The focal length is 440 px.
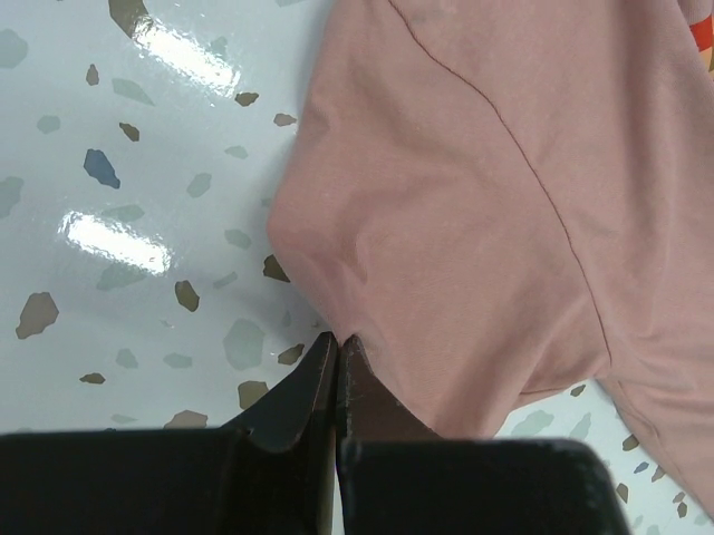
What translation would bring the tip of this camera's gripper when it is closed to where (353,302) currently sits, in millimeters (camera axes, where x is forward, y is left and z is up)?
(38, -3, 11)

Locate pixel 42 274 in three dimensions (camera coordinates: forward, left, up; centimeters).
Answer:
(16.4, 12.3, -0.1)

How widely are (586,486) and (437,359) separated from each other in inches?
7.32

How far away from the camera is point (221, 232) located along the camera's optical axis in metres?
0.178

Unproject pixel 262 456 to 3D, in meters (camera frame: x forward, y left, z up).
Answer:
(0.041, 0.010, -0.018)

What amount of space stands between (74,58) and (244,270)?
9.6 cm

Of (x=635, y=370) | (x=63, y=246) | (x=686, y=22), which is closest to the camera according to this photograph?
(x=63, y=246)

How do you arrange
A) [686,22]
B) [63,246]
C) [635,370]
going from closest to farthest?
[63,246], [686,22], [635,370]

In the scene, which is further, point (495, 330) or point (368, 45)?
point (495, 330)

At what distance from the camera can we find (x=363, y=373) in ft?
0.343

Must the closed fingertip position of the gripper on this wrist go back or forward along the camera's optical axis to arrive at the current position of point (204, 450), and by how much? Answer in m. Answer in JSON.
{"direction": "back", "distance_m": 0.116}

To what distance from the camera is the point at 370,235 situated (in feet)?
0.624

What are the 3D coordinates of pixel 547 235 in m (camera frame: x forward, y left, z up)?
(0.211, -0.089, 0.017)

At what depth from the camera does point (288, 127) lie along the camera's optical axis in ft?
0.575

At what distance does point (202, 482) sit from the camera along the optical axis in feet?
0.103

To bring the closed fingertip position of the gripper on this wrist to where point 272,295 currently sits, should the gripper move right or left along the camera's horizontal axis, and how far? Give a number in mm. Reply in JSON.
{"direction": "left", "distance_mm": 32}

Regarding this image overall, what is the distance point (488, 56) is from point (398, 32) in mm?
43

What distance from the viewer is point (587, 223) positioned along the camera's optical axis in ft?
0.711

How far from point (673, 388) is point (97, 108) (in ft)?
1.064

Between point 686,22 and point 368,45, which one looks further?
point 686,22

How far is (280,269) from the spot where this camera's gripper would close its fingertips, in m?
0.055

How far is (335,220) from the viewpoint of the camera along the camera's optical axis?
185 mm

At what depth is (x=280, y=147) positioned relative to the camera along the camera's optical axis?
6.94 inches

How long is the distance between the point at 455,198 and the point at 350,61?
0.074m

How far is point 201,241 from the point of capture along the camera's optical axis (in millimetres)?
177

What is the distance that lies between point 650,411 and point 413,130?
21.5 centimetres

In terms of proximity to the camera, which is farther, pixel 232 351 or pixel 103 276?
pixel 232 351
